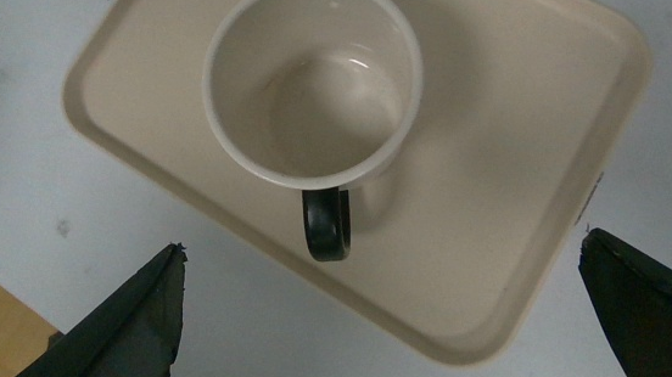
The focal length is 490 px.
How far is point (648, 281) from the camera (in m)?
0.081
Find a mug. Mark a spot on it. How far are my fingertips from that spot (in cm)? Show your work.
Where the fingertips would meet: pixel (361, 247), depth ≈ 10.0 cm
Mug: pixel (313, 65), depth ≈ 30.3 cm
Ahead = object depth - fingertip depth = 30.3 - 10.0 = 20.3 cm
Right of the fingertips ≈ -1.4 cm
Down from the fingertips ≈ -6.8 cm
Total distance = sqrt(ahead^2 + right^2 + down^2) = sqrt(20.3^2 + (-1.4)^2 + (-6.8)^2) = 21.5 cm
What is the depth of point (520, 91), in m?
0.284
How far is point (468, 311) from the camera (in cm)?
26.3
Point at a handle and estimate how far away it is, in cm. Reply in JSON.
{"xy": [326, 206], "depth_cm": 21.2}
